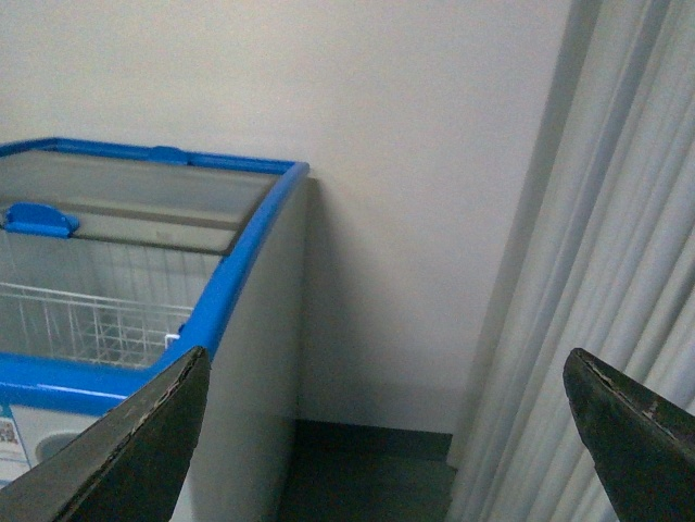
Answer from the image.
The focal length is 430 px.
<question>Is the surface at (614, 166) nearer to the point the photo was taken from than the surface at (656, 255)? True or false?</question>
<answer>false</answer>
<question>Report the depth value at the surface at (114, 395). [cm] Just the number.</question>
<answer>34.5</answer>
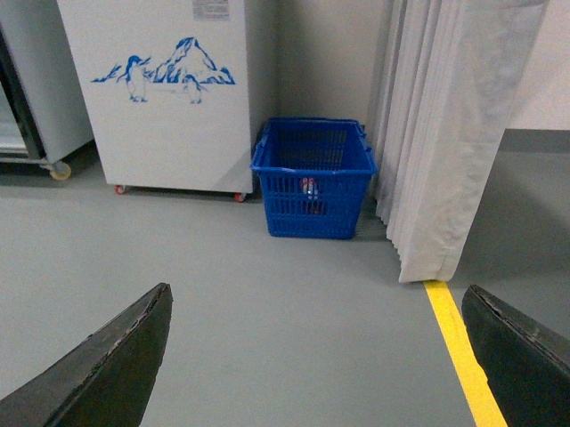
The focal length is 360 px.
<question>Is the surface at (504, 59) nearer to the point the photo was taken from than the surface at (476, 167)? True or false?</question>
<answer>true</answer>
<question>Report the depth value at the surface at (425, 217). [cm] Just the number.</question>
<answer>76.8</answer>
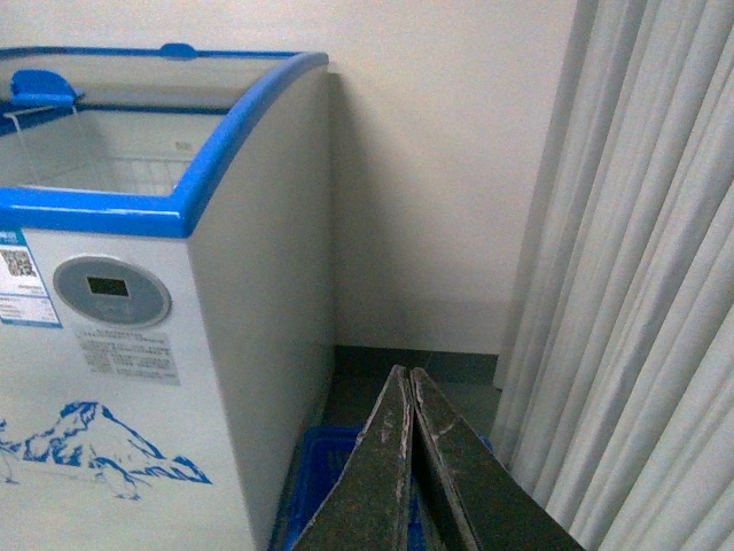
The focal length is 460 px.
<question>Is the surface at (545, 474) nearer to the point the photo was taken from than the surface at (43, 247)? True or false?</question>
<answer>false</answer>
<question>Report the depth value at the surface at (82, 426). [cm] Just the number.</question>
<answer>50.8</answer>
